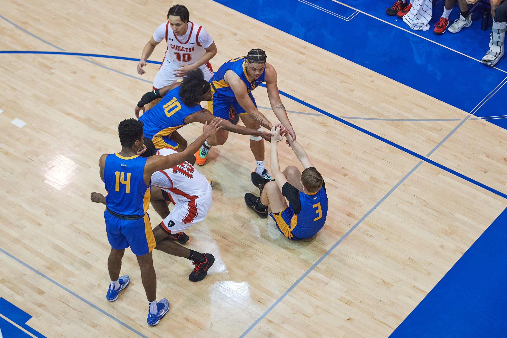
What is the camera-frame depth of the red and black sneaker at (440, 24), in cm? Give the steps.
Edges: (444, 17), (437, 34)
True size across the view ≈ 32.1 cm
Size in pixels = √((444 - 437)² + (34 - 17)²) = 18 px
Focal length ≈ 980 px
Distance = focal length × true size / size in pixels = 980 × 32.1 / 18 = 1747.7 cm
